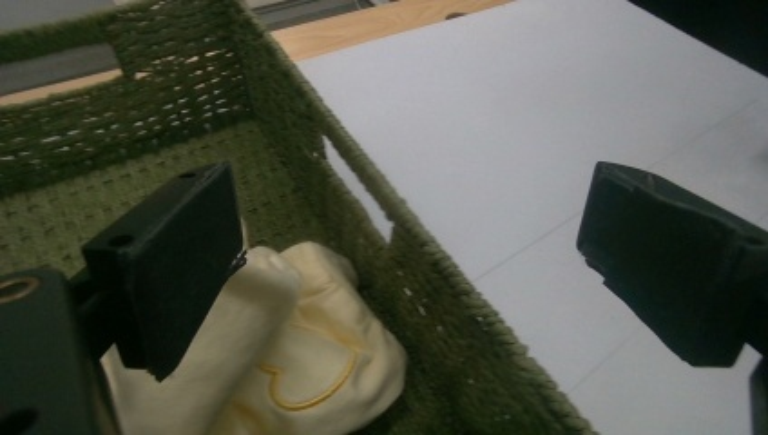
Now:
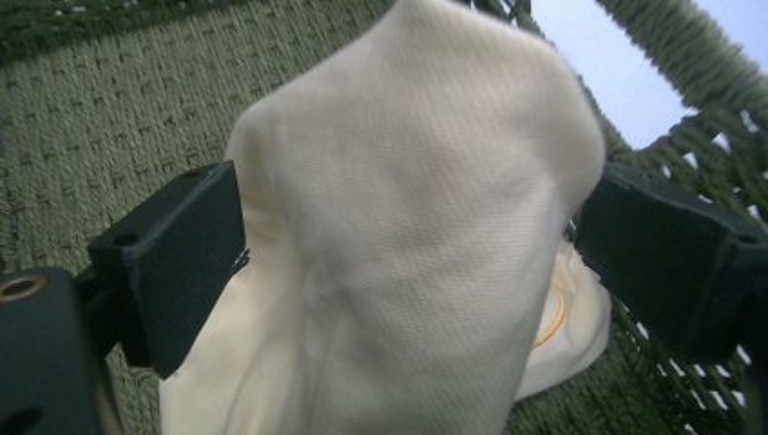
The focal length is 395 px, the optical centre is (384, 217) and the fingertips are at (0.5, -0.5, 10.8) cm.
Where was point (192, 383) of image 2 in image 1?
out of view
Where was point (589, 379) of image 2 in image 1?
[410, 425]
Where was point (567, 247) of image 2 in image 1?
[366, 319]
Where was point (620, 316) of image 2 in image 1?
[426, 368]
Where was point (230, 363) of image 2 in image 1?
out of view
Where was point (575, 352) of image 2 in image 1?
[362, 399]
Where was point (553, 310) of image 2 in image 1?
[338, 371]
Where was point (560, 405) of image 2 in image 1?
out of view
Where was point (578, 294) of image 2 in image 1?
[372, 354]
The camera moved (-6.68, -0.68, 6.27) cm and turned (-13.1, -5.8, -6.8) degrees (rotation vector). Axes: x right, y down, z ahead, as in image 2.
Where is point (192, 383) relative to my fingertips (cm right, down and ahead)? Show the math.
In image 1: out of view, so can't triangulate
Depth by eye ≈ 14.6 cm
Right of the camera = (x - centre x) * depth / focal length = (192 - 384) * 14.6 / 395 = -7.1 cm
Down from the camera = (y - centre y) * depth / focal length = (383 - 217) * 14.6 / 395 = 6.1 cm
From the fingertips = (right, down, depth) - fingertips = (-7.1, 6.1, 14.6) - (0.5, -0.5, 10.8) = (-7.6, 6.6, 3.8) cm
Between the fingers? no
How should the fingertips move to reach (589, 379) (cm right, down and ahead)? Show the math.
In image 1: (410, 425)
Lens distortion: small
With the camera's turn undone = (410, 425) rotated by (13.1, 5.8, 6.8) degrees = (429, 325)
Disparity in x = 429 - 589 = -160 px
Pixels from centre = 429 - 384 = 45 px
Depth = (focal length * move right - pixels from centre * move ahead) / disparity = (395 * (-6.68) - 45 * 6.27) / (-160) = (-2638.6 - 282.15) / (-160) = -2920.75 / (-160) = 18.3 cm
Right of the camera ≈ 9.7 cm
Down from the camera ≈ 7.5 cm
From the fingertips = (right, down, depth) - fingertips = (9.7, 7.5, 18.3) - (0.5, -0.5, 10.8) = (9.2, 8.0, 7.5) cm
Between the fingers? no
